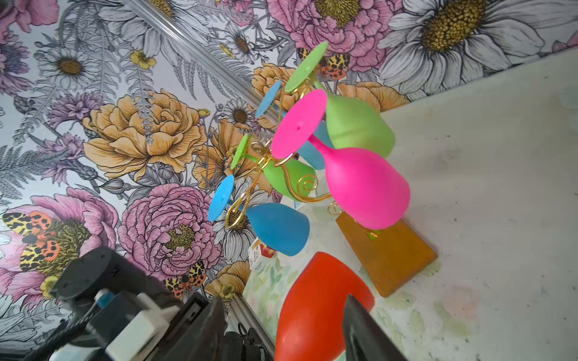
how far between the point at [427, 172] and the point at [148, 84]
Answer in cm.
Approx. 85.8 centimetres

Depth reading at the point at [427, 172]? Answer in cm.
Approx. 43.2 centimetres

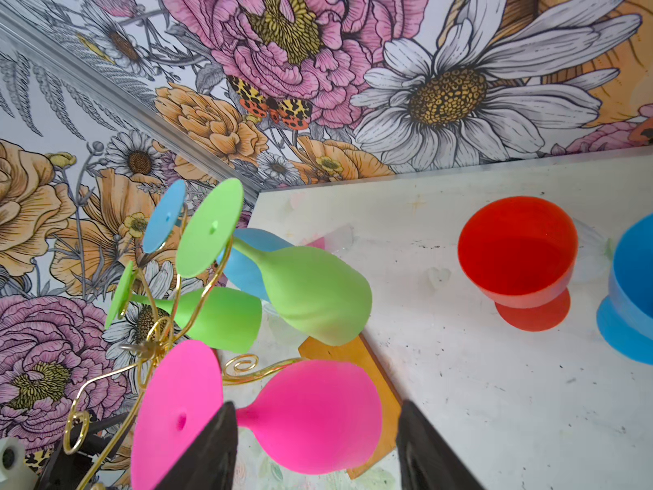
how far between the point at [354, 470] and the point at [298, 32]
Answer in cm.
Approx. 56.4 centimetres

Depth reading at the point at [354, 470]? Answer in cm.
Approx. 38.3 centimetres

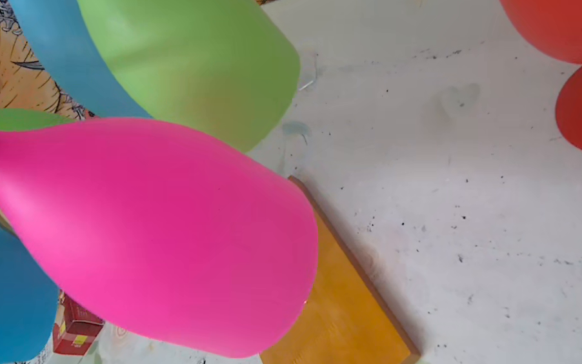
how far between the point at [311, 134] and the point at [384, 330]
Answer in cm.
Approx. 22.4 centimetres

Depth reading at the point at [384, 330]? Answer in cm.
Approx. 31.7 centimetres

